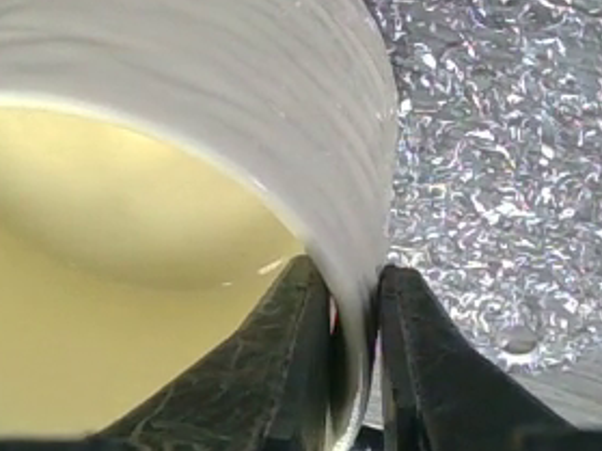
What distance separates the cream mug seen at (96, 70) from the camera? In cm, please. 11.9 cm
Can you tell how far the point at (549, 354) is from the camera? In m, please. 0.244 m
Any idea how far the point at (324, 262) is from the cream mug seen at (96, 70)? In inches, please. 1.5 in
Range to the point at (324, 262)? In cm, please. 12.5 cm
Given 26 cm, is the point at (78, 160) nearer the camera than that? Yes
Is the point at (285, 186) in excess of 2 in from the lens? Yes
